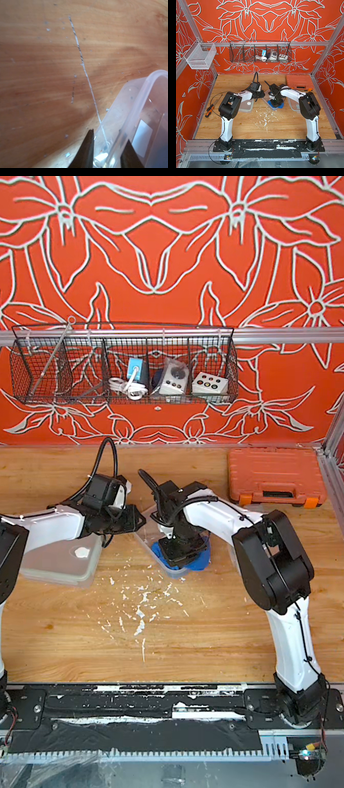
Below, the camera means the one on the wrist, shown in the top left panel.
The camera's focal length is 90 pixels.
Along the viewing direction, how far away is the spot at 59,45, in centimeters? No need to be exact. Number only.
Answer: 11
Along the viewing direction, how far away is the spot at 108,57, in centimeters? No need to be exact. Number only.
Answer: 13
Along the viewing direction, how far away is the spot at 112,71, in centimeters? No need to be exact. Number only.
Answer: 13
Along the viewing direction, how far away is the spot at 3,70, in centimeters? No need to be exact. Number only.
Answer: 10
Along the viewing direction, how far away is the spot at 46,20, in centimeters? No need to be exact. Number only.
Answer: 11
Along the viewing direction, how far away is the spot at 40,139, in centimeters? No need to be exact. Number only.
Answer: 10
